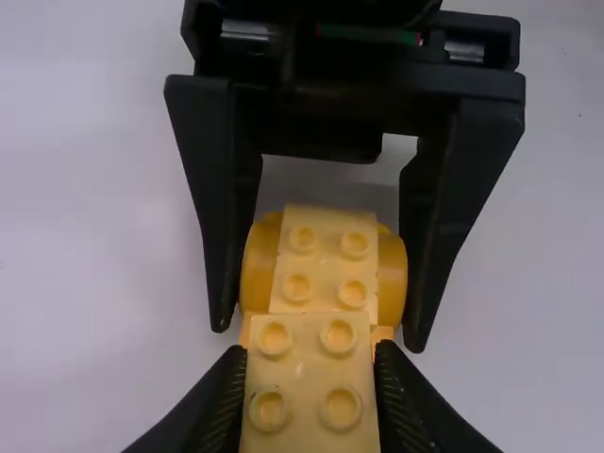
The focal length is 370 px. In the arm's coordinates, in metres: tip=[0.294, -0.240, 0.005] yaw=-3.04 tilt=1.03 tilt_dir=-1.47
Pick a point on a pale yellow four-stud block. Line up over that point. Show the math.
Pale yellow four-stud block: at (308, 377)
Going straight down, the gripper lands at: (311, 363)
Gap right in the image ≈ 0.000 m
Gap up in the image ≈ -0.004 m
Image right, in the arm's axes = (cos(yaw), sin(yaw)) = (cos(-3.04), sin(-3.04)) = (-0.995, -0.101)
Image up, in the arm's axes = (-sin(yaw), cos(yaw)) = (0.101, -0.995)
Move = gap right · image right + gap up · image up = 0.000 · (-0.995, -0.101) + (-0.004) · (0.101, -0.995) = (0.000, 0.004) m
Goal = tip + move = (0.294, -0.240) + (0.000, 0.004) = (0.294, -0.236) m
Distance to move = √(0.000² + 0.004²) = 0.004 m
Lined up before the move (within 0.02 m)? 0.004 < 0.02, so yes
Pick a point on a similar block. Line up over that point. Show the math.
Similar block: at (324, 254)
Going straight down, the gripper lands at: (311, 363)
Gap right in the image ≈ 0.004 m
Gap up in the image ≈ 0.033 m
Image right, in the arm's axes = (cos(yaw), sin(yaw)) = (cos(-3.04), sin(-3.04)) = (-0.995, -0.101)
Image up, in the arm's axes = (-sin(yaw), cos(yaw)) = (0.101, -0.995)
Move = gap right · image right + gap up · image up = 0.004 · (-0.995, -0.101) + 0.033 · (0.101, -0.995) = (-0.001, -0.033) m
Goal = tip + move = (0.294, -0.240) + (-0.001, -0.033) = (0.293, -0.273) m
Distance to move = √((-0.001)² + (-0.033)²) = 0.033 m
Lined up before the move (within 0.02 m)? 0.033 ≥ 0.02, so no
